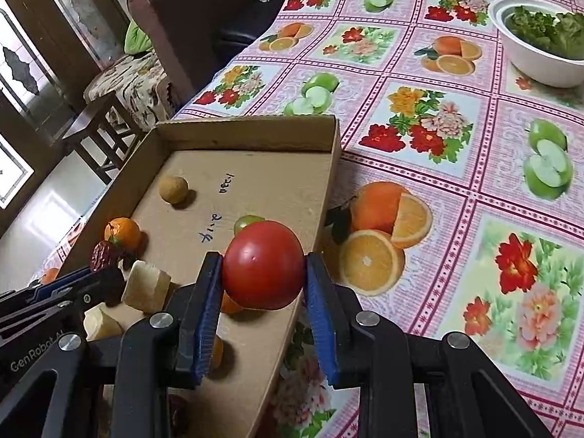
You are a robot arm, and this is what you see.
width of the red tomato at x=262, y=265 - 0.029m
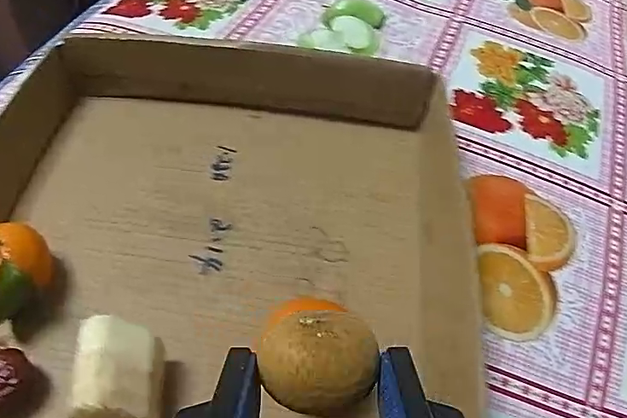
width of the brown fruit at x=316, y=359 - 0.028m
